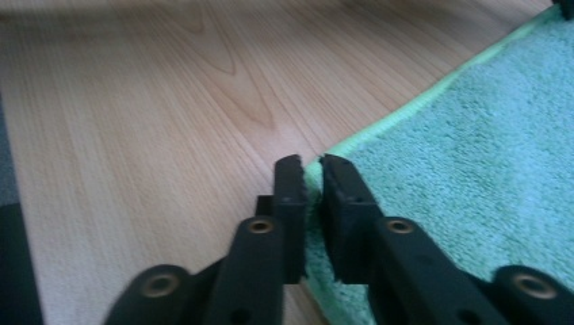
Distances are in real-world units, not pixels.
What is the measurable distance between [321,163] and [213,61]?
3.62 inches

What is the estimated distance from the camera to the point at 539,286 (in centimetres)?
5.4

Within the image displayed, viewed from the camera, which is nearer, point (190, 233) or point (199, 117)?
point (190, 233)

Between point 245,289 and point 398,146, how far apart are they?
10.1 centimetres

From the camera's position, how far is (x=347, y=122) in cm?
13.7

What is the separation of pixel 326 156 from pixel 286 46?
9.2 cm

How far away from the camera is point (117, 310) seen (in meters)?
0.05

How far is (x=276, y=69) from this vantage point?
0.505 feet

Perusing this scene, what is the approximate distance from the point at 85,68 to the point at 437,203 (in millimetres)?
175

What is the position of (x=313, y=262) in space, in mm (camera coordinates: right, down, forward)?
(8, 29, 86)

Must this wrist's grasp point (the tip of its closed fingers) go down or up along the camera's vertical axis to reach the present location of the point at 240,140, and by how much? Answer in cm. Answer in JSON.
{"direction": "up", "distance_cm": 1.8}

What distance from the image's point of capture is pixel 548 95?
6.02 inches

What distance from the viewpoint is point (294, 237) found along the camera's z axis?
75 millimetres

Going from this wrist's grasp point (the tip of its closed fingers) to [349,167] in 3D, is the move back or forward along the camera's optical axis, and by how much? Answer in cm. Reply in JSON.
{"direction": "back", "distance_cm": 2.1}

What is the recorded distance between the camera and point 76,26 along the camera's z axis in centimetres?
16.5

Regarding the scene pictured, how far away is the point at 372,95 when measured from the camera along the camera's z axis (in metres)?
0.15

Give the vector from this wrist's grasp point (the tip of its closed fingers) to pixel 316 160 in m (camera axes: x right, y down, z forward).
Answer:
(0.003, -0.009, 0.002)

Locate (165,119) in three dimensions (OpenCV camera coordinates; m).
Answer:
(-0.054, -0.020, 0.133)

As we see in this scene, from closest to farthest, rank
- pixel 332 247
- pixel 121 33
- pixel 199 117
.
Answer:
1. pixel 332 247
2. pixel 199 117
3. pixel 121 33

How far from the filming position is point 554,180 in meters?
0.12

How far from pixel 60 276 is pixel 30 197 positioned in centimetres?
3.6

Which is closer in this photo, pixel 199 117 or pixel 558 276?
pixel 558 276

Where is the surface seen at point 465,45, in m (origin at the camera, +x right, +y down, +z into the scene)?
(0.107, -0.070, 0.173)

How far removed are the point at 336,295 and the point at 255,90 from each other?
0.333 feet

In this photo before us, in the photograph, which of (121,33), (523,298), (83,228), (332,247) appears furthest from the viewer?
(121,33)

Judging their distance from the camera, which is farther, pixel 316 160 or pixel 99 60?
pixel 99 60

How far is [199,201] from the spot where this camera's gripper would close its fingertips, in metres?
0.04
